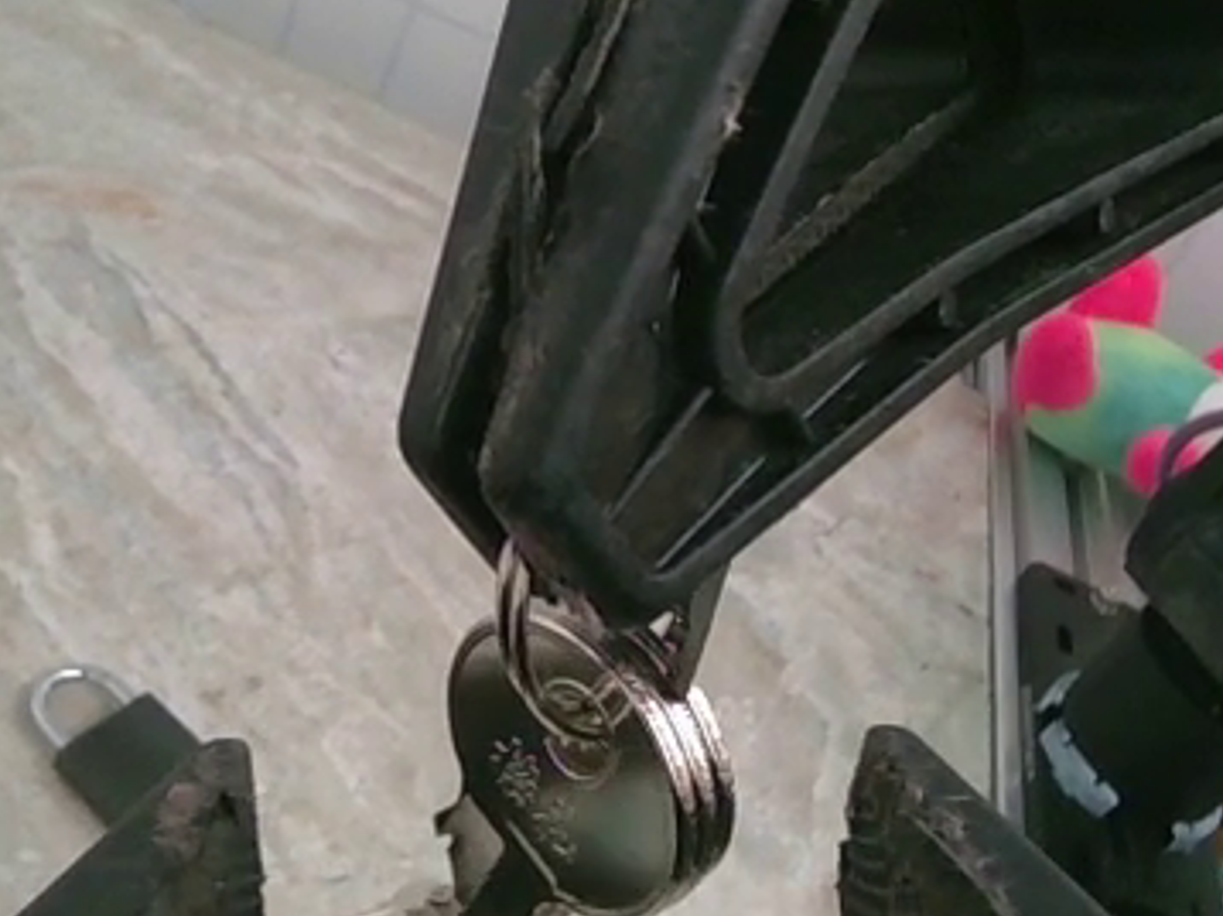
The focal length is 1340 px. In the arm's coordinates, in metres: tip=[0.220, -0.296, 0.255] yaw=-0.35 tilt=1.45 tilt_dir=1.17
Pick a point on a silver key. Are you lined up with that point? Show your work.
Silver key: at (596, 828)
Where the gripper would land if lowered vertically: (554, 809)
Error right in the image ≈ -0.003 m
Error up in the image ≈ -0.012 m
Image right, in the arm's axes = (cos(yaw), sin(yaw)) = (cos(-0.35), sin(-0.35)) = (0.939, -0.343)
Image up, in the arm's axes = (-sin(yaw), cos(yaw)) = (0.343, 0.939)
Move = error right × image right + error up × image up = -0.003 × (0.939, -0.343) + (-0.012) × (0.343, 0.939) = (-0.007, -0.010) m
New position = tip + move = (0.220, -0.296) + (-0.007, -0.010) = (0.213, -0.306) m
Length of the move = √((-0.007)² + (-0.010)²) = 0.012 m
Lined up (within 0.02 m)? 0.012 < 0.02, so yes
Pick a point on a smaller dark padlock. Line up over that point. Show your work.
Smaller dark padlock: at (117, 760)
Where the gripper would land if lowered vertically: (554, 809)
Error right in the image ≈ -0.035 m
Error up in the image ≈ 0.165 m
Image right, in the arm's axes = (cos(yaw), sin(yaw)) = (cos(-0.35), sin(-0.35)) = (0.939, -0.343)
Image up, in the arm's axes = (-sin(yaw), cos(yaw)) = (0.343, 0.939)
Move = error right × image right + error up × image up = -0.035 × (0.939, -0.343) + 0.165 × (0.343, 0.939) = (0.024, 0.167) m
New position = tip + move = (0.220, -0.296) + (0.024, 0.167) = (0.244, -0.129) m
Length of the move = √(0.024² + 0.167²) = 0.169 m
Lined up already (within 0.02 m)? 0.169 ≥ 0.02, so no
